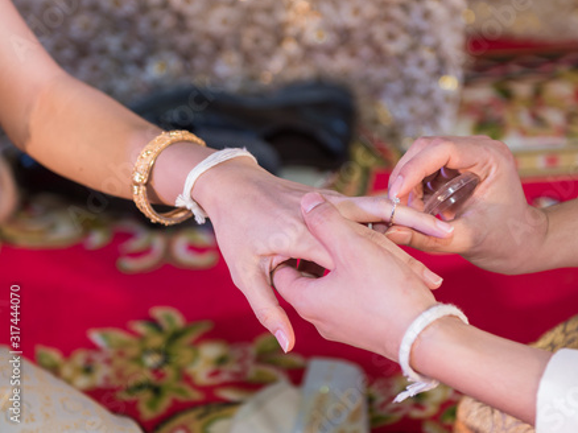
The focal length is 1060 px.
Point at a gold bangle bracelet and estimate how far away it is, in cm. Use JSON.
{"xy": [147, 172], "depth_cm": 79.2}
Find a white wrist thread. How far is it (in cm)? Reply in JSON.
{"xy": [409, 342], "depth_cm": 64.1}
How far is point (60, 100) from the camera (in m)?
0.839
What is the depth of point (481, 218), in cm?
76.3
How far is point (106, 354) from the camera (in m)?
1.019
